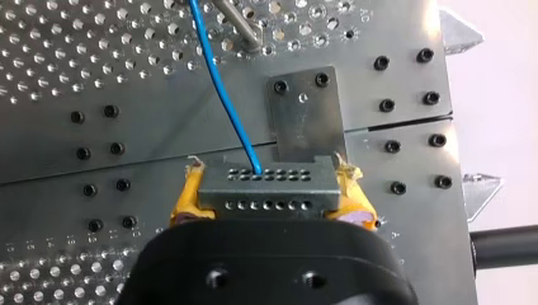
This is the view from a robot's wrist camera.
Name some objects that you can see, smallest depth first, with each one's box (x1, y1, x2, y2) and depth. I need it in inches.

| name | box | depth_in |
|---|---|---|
| black bolt | [416, 48, 434, 64] | 10.6 |
| black bolt | [423, 92, 440, 105] | 10.6 |
| black bolt | [429, 133, 447, 147] | 10.6 |
| black bolt | [435, 175, 453, 189] | 10.7 |
| black bolt | [373, 56, 390, 71] | 10.8 |
| black bolt | [379, 99, 396, 113] | 10.8 |
| black bolt | [384, 140, 401, 154] | 10.9 |
| black bolt | [391, 182, 406, 196] | 10.9 |
| black bolt | [315, 72, 330, 88] | 10.9 |
| black bolt | [274, 80, 288, 94] | 11.2 |
| metal rod | [471, 226, 538, 269] | 11.6 |
| black bolt | [103, 105, 119, 118] | 12.1 |
| black bolt | [117, 179, 131, 192] | 12.3 |
| black bolt | [110, 142, 126, 155] | 12.3 |
| metal plate | [0, 0, 452, 183] | 12.4 |
| black bolt | [71, 111, 85, 123] | 12.4 |
| black bolt | [76, 147, 91, 160] | 12.5 |
| black bolt | [82, 184, 98, 197] | 12.5 |
| black bolt | [88, 219, 104, 233] | 12.5 |

